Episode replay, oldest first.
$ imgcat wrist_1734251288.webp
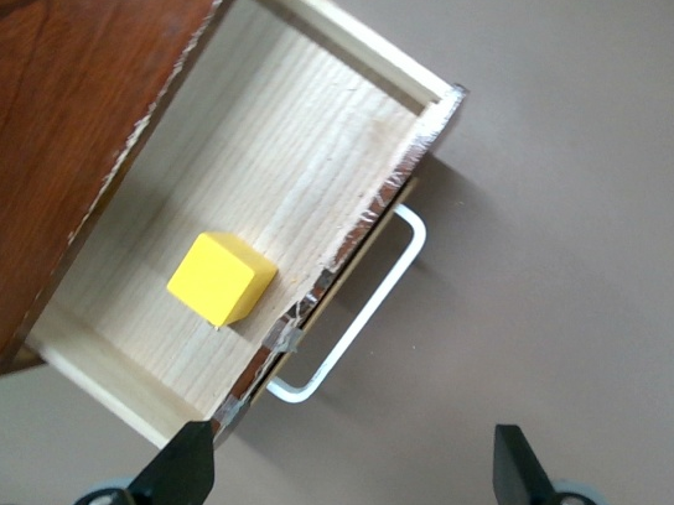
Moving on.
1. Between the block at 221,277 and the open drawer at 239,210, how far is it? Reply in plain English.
Around 7 centimeters, point to point.
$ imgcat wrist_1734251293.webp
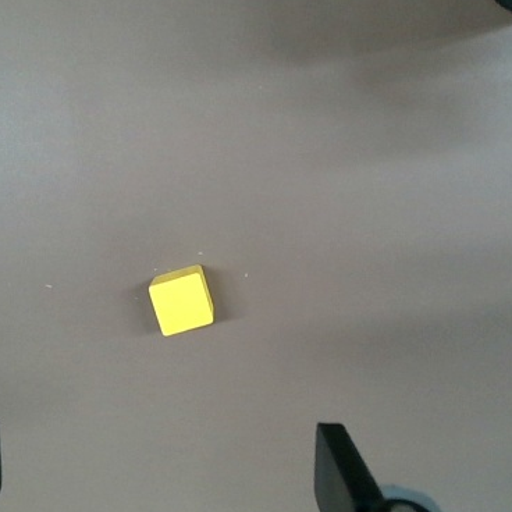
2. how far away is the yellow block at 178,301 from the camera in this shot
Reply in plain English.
I'd say 49 centimeters.
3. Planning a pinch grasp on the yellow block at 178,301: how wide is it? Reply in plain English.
It measures about 5 centimeters.
